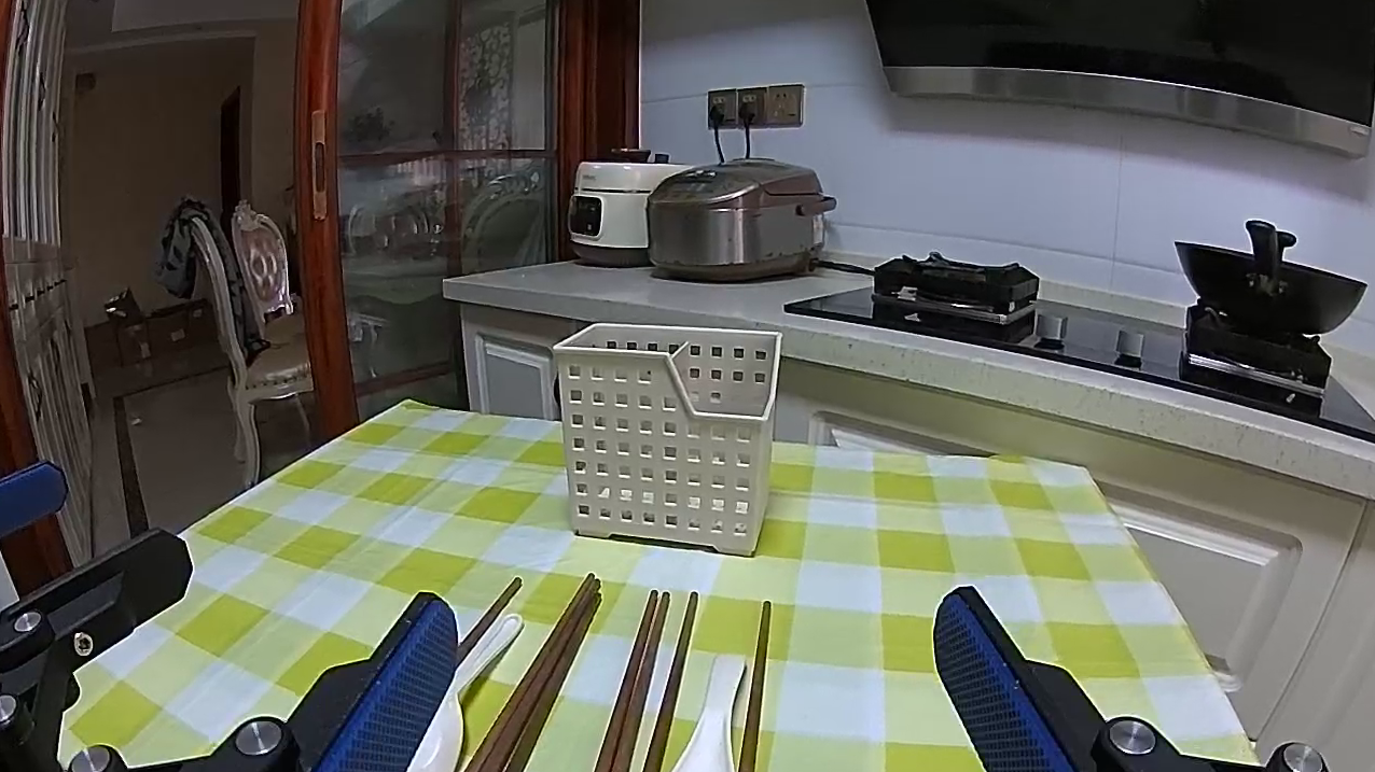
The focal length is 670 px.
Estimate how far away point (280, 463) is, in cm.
233.1
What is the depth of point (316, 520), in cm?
50.4
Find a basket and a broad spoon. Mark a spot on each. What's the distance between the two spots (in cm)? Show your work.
Basket: at (665, 410), depth ≈ 44.9 cm
Broad spoon: at (431, 770), depth ≈ 26.5 cm
Gap in the image plane ≈ 20.1 cm
Depth gap = 44.9 - 26.5 = 18.4 cm
Total distance = √(gap in the image plane² + depth gap²) = √(20.1² + 18.4²) = 27.3 cm
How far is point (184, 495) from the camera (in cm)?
209.2
